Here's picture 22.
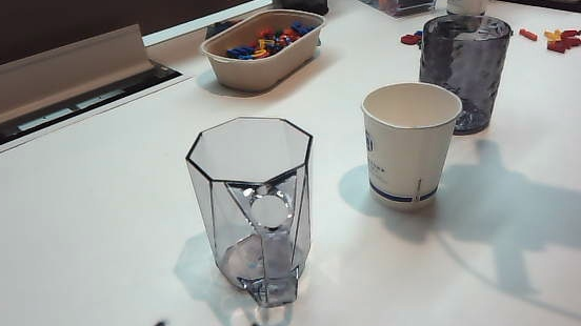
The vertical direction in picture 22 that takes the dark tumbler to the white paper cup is down.
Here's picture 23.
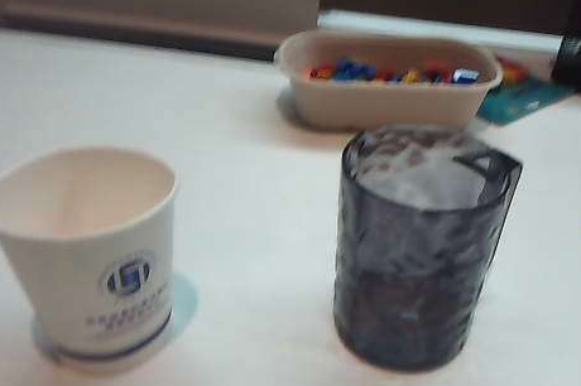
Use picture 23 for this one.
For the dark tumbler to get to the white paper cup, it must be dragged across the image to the left.
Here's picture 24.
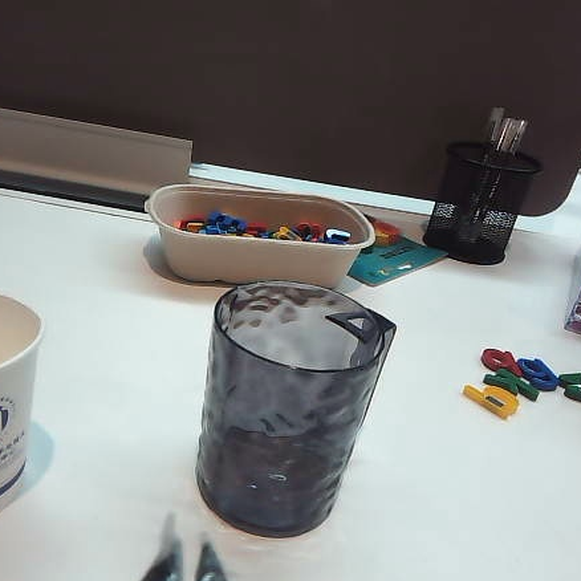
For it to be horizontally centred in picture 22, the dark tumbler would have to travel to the left.
